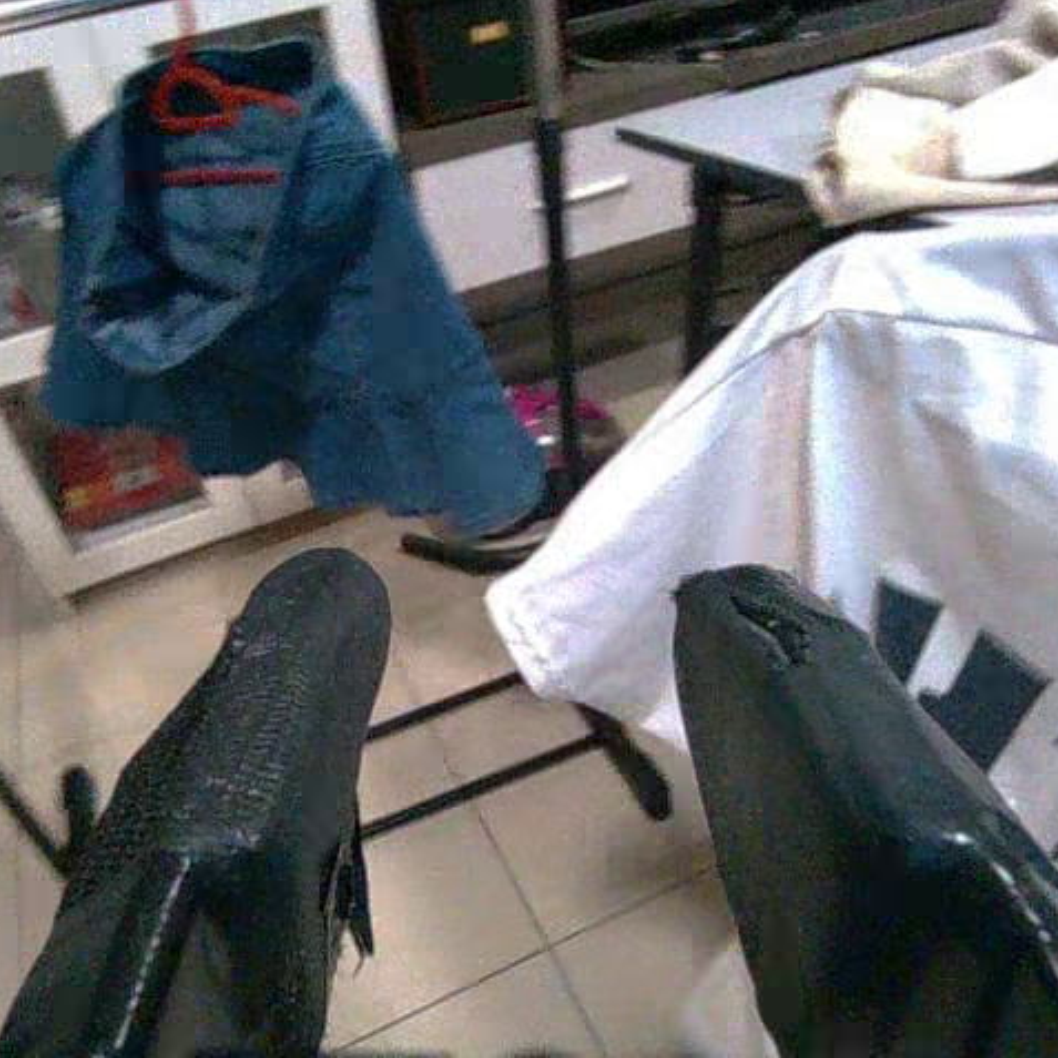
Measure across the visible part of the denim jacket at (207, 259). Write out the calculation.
Physical size ≈ 38.7 cm
Edges: (124, 92), (330, 505)
Apparent size = √((330 − 124)² + (505 − 92)²) = 462 px
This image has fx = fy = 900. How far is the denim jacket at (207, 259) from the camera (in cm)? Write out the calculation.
Depth = focal length × physical size / apparent size = 900 × 38.7 / 462 = 75.4 cm
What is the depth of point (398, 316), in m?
0.69
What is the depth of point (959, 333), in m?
0.30
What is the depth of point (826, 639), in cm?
7.6
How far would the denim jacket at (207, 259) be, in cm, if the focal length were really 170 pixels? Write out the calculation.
Depth = focal length × physical size / apparent size = 170 × 38.7 / 462 = 14.2 cm
